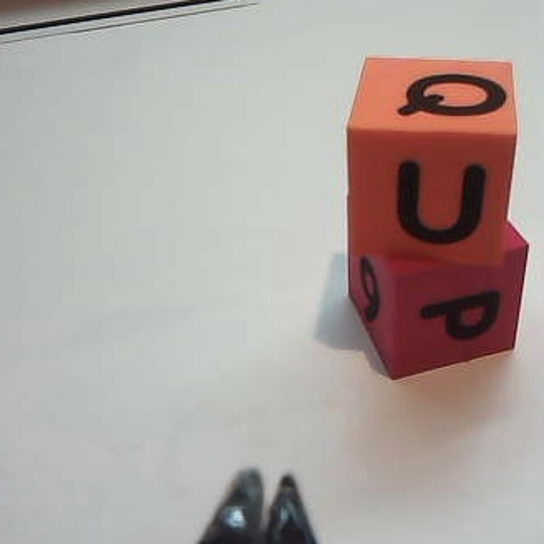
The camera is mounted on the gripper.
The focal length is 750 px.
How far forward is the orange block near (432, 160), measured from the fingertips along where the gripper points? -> Approximately 14.6cm
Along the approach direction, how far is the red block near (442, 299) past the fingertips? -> Approximately 15.0cm
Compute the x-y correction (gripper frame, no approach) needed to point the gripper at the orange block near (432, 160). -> Right 3.6cm, then down 2.2cm
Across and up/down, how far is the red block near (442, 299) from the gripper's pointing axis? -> Right 4.3cm, then down 7.8cm
